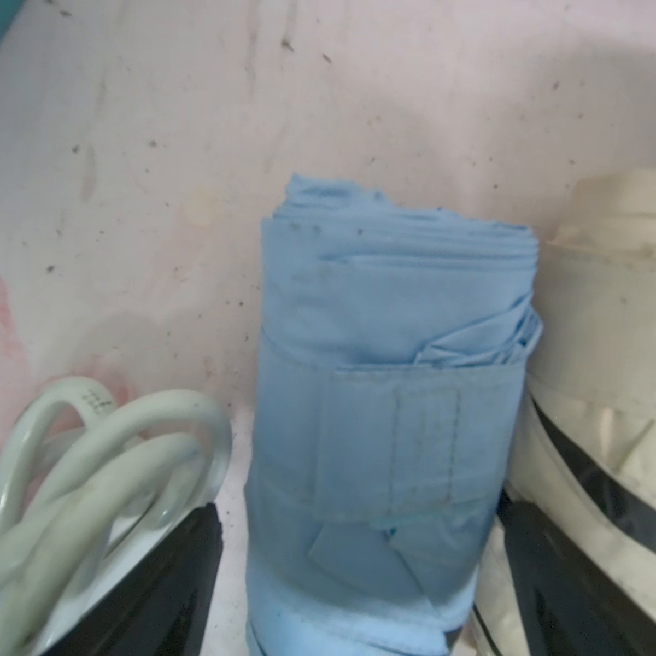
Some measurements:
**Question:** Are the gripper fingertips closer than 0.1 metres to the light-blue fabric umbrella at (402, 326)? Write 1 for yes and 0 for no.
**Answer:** 1

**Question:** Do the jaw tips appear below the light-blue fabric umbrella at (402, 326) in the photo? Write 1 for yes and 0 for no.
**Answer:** 1

